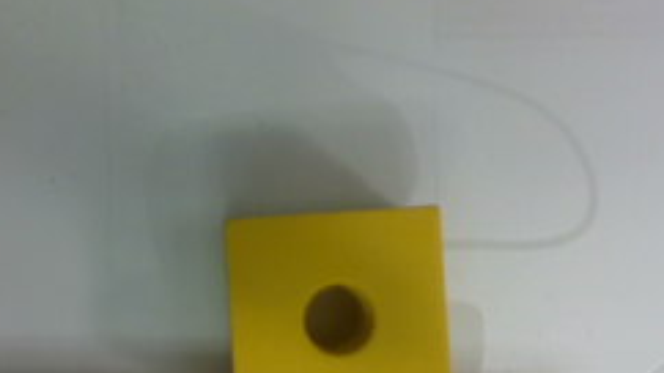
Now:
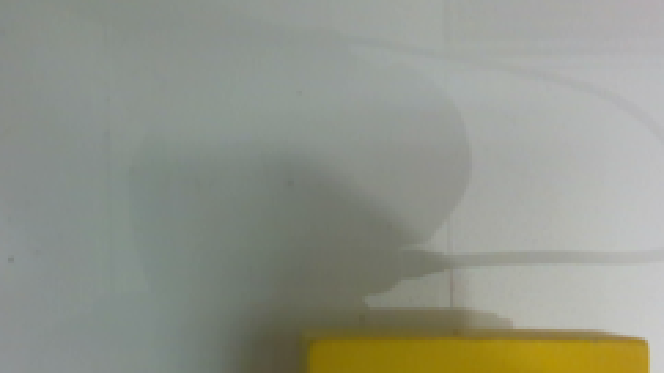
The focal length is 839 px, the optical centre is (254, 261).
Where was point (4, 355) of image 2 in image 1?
[44, 252]
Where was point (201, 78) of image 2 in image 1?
[193, 47]
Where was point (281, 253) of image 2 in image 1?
[251, 180]
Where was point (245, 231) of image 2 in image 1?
[225, 163]
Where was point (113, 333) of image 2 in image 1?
[125, 238]
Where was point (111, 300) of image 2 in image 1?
[123, 213]
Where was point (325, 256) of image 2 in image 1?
[284, 183]
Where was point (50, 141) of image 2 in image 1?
[80, 93]
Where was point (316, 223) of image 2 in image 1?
[278, 158]
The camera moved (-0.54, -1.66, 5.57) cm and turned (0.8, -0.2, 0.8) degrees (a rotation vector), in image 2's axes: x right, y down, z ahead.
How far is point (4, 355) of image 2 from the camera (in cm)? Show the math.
In image 1: (44, 252)
Lens distortion: small
With the camera's turn undone = (44, 252) rotated by (-0.8, 0.2, -0.8) degrees = (47, 267)
Shift in y = 267 − 355 = -88 px
Pixels from centre = 267 − 261 = 6 px
Depth = (focal length × move down − pixels from centre × move ahead) / shift = (839 × (-1.66) − 6 × 5.57) / (-88) = (-1392.74 − 33.42) / (-88) = -1426.16 / (-88) = 16.2 cm
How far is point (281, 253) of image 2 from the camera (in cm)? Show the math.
In image 1: (251, 180)
Lens distortion: small
With the camera's turn undone = (251, 180) rotated by (-0.8, 0.2, -0.8) degrees = (253, 192)
Shift in y = 192 − 253 = -61 px
Pixels from centre = 192 − 261 = -69 px
Depth = (focal length × move down − pixels from centre × move ahead) / shift = (839 × (-1.66) − (-69) × 5.57) / (-61) = (-1392.74 − (-384.33)) / (-61) = -1008.41 / (-61) = 16.5 cm
